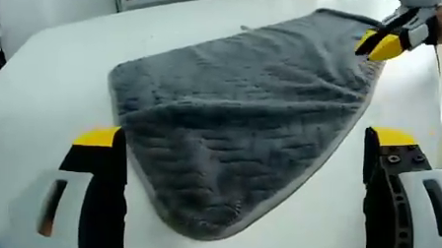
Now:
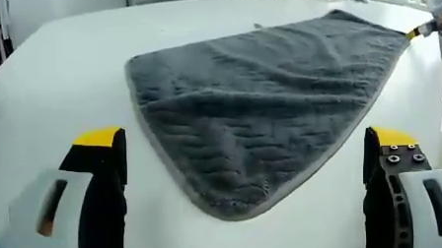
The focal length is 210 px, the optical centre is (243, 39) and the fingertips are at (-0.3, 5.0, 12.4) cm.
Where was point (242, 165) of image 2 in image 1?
[215, 182]
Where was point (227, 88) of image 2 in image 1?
[208, 96]
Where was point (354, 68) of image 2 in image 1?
[344, 67]
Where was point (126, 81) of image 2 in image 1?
[109, 91]
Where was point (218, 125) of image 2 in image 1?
[194, 138]
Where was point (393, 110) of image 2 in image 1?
[389, 109]
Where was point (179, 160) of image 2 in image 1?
[152, 175]
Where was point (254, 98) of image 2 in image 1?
[233, 108]
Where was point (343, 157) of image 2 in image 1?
[337, 163]
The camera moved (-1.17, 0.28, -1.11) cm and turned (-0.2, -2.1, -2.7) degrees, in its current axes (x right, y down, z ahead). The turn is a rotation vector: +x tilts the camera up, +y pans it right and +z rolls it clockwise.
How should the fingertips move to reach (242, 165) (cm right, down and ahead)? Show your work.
Same point in image 1: (215, 182)
Lens distortion: too large to triangulate
Depth: about 14.2 cm
Right of the camera: about -0.1 cm
Down from the camera: about 9.9 cm
Offset = (right, down, depth) - fingertips = (-0.1, 9.9, 14.2) - (-0.3, 5.0, 12.4) = (0.2, 4.9, 1.8) cm
If I closed now, would that point be between the fingertips? no
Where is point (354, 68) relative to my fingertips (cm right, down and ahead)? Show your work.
Same point in image 1: (344, 67)
Lens distortion: too large to triangulate
Depth: about 30.5 cm
Right of the camera: about 18.1 cm
Down from the camera: about 4.7 cm
Offset = (right, down, depth) - fingertips = (18.1, 4.7, 30.5) - (-0.3, 5.0, 12.4) = (18.4, -0.3, 18.1) cm
If I closed now, would that point be between the fingertips? no
